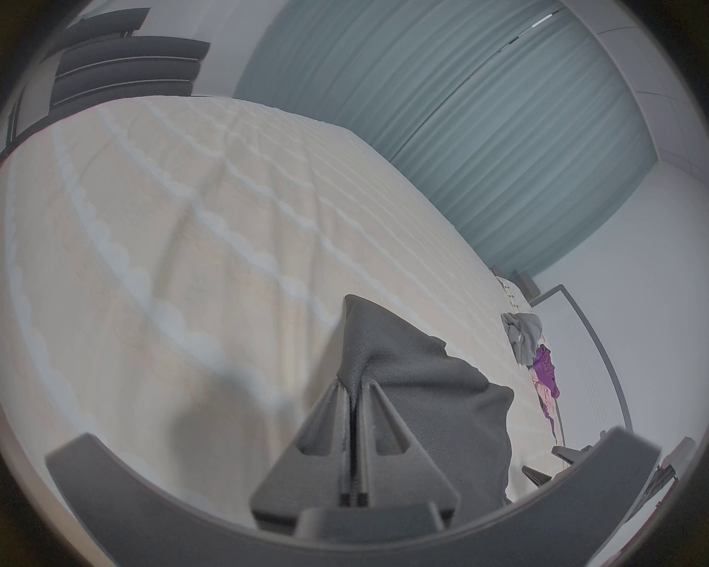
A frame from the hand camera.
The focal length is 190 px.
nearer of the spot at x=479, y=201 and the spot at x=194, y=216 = the spot at x=194, y=216
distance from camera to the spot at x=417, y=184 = 133 cm
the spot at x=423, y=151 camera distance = 117 cm
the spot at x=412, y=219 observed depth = 50 cm
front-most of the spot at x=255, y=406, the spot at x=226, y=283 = the spot at x=255, y=406
